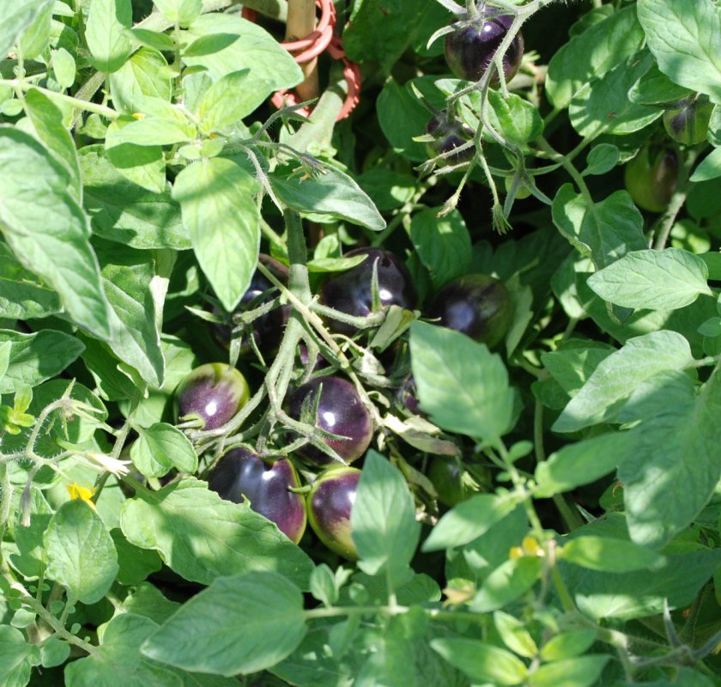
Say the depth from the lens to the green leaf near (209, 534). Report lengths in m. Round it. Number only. 0.50
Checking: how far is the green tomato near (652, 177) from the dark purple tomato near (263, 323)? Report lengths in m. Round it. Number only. 0.21
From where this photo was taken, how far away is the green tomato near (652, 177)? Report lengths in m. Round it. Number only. 0.61
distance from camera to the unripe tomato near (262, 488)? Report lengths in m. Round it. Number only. 0.52
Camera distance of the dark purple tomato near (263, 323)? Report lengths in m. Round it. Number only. 0.57
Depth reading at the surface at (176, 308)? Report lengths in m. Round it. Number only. 0.60
